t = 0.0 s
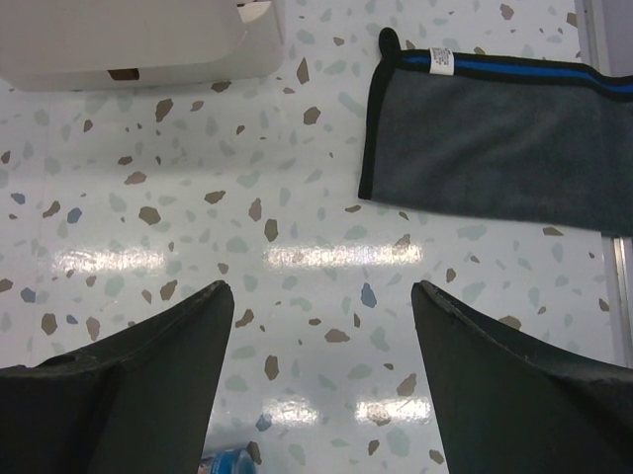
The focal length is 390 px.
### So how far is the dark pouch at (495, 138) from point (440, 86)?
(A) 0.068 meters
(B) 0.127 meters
(A)

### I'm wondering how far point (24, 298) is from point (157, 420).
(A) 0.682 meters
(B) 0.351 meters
(B)

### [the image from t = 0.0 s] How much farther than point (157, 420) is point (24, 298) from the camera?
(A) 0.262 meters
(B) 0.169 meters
(A)

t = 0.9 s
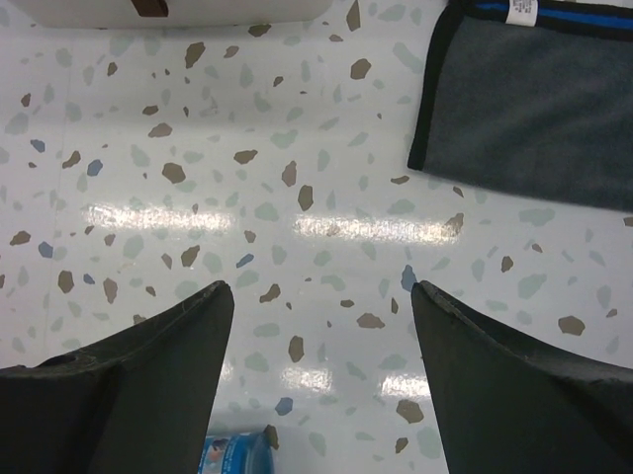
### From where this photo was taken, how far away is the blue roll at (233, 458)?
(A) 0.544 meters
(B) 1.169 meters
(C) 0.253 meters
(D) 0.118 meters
(C)

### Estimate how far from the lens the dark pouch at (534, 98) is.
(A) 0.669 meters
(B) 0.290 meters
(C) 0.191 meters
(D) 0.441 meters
(B)

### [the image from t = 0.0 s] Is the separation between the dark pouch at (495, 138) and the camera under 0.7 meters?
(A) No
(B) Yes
(B)

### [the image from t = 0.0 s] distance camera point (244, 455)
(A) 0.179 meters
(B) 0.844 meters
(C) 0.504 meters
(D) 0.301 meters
(D)

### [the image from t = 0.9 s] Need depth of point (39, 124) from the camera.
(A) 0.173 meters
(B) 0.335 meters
(B)

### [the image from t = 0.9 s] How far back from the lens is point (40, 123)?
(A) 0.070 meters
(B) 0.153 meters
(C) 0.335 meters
(C)

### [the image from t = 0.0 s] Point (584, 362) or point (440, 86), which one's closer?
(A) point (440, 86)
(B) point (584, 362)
(B)

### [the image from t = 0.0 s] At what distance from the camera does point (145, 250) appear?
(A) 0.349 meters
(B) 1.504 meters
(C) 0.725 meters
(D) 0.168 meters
(A)

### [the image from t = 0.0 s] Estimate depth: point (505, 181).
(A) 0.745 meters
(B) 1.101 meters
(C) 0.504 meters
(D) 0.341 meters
(D)

